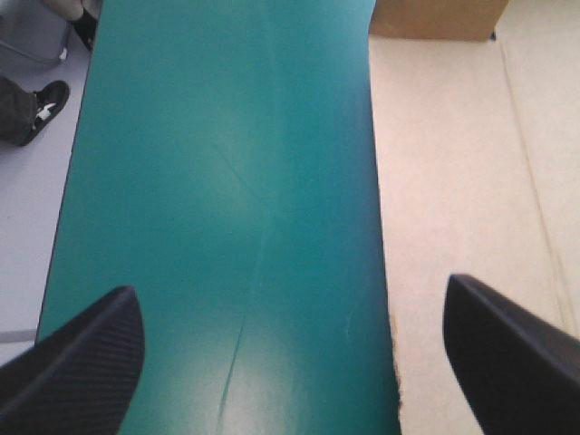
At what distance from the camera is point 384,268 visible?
28.2 cm

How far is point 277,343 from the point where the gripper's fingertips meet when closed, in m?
0.171

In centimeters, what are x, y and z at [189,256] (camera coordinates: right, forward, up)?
(-6.8, 31.6, -4.3)

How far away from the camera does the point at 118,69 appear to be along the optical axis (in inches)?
15.90

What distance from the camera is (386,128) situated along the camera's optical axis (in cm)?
31.8

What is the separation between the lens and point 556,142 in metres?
0.285

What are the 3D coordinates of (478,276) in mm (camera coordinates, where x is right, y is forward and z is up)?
(113, 266, -48)

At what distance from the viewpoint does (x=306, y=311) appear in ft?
0.926

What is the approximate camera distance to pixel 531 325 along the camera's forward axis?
0.089 m

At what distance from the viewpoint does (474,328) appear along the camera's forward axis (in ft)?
0.334

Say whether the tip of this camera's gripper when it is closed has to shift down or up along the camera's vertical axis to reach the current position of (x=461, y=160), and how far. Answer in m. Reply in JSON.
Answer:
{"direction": "up", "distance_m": 0.054}

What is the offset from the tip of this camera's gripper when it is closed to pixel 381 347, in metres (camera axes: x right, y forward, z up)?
(0.055, 0.146, -0.059)

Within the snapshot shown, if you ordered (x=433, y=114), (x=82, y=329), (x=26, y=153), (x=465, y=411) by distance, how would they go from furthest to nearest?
1. (x=26, y=153)
2. (x=433, y=114)
3. (x=465, y=411)
4. (x=82, y=329)

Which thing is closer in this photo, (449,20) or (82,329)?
(82,329)

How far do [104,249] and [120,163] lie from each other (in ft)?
0.235

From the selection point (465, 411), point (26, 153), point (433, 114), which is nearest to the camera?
point (465, 411)

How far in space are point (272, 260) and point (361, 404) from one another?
10.1 cm

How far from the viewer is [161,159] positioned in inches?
13.94

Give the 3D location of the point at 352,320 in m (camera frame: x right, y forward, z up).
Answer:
(0.041, 0.274, -0.077)

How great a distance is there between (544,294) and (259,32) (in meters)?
0.286

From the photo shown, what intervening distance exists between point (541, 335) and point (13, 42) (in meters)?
1.877

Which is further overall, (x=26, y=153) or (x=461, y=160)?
(x=26, y=153)

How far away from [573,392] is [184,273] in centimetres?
27.1

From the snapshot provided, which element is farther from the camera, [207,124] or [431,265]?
[207,124]

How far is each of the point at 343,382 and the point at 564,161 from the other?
7.51 inches

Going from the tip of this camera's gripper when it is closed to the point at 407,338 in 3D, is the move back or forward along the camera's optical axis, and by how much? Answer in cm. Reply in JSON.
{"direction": "forward", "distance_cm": 14.2}

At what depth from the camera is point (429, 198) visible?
11.43 inches
